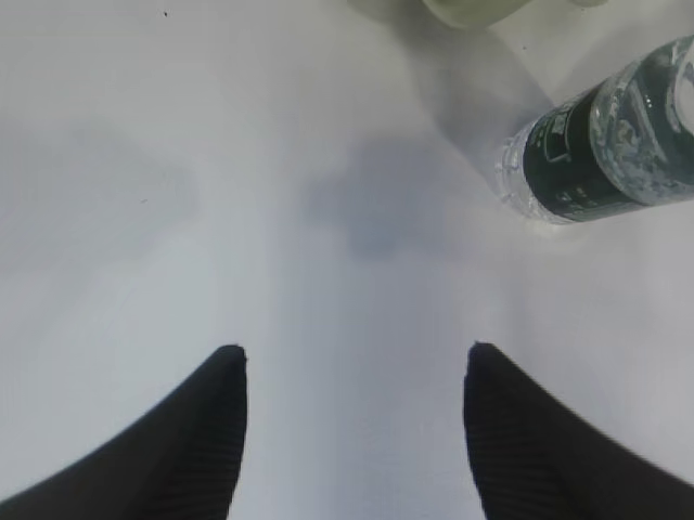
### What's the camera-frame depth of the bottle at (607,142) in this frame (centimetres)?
Depth: 19.6cm.

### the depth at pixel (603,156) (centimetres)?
19.9cm or so.

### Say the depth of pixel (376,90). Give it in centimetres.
Around 26.9cm.

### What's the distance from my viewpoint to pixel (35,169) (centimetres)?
Roughly 23.9cm from the viewpoint.

